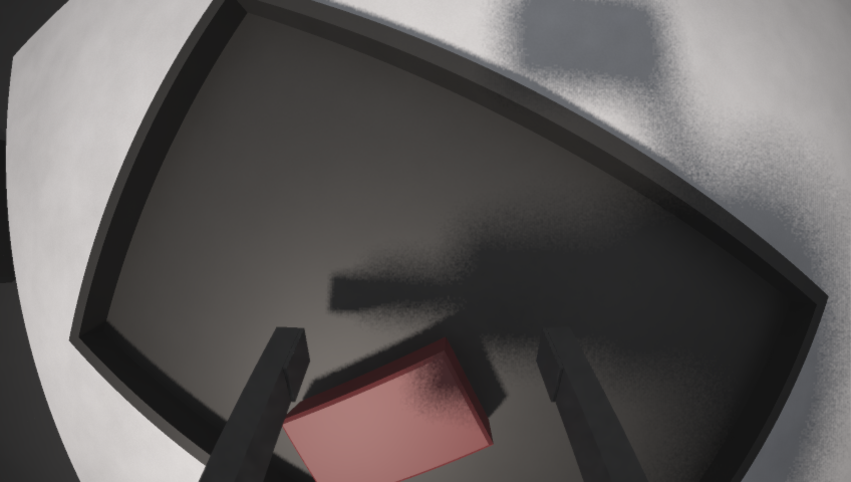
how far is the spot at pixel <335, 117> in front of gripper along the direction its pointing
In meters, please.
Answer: 0.058 m
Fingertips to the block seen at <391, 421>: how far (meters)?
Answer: 0.028 m
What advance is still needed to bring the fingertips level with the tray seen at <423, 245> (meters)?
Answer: 0.036 m
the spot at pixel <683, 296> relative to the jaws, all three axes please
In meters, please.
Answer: right by 0.103 m, then up by 0.002 m, then forward by 0.021 m
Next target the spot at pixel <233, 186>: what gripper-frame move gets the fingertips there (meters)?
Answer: left by 0.077 m, then up by 0.038 m, then forward by 0.051 m
